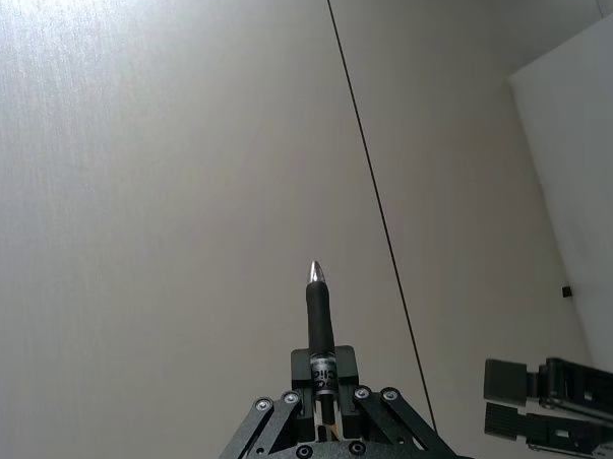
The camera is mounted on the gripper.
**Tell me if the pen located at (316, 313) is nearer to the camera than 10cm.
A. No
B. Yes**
A

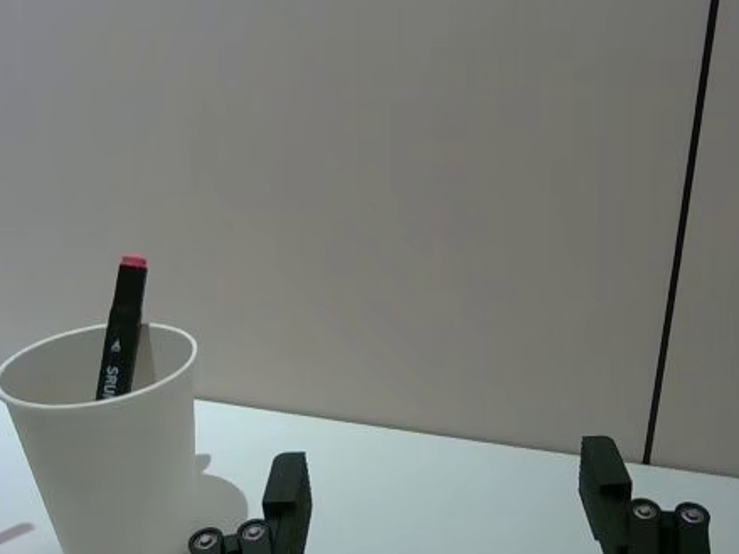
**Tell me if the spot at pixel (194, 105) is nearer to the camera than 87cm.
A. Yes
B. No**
A

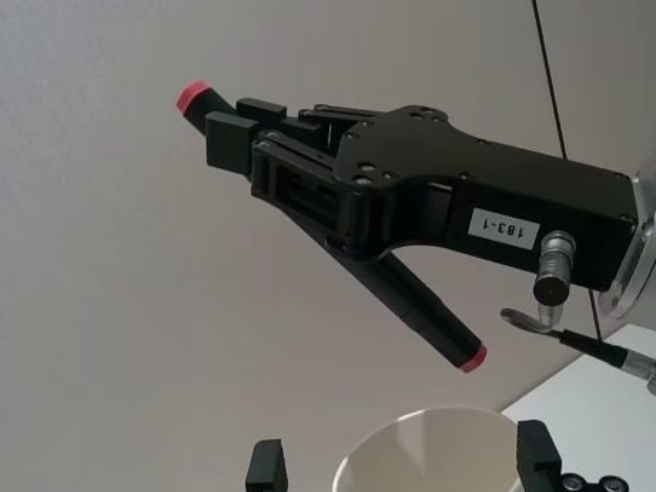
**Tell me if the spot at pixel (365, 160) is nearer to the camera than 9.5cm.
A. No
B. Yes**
A

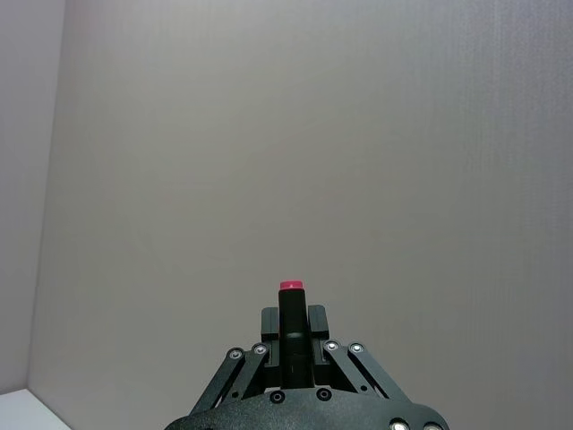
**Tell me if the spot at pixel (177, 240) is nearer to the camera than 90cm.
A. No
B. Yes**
B

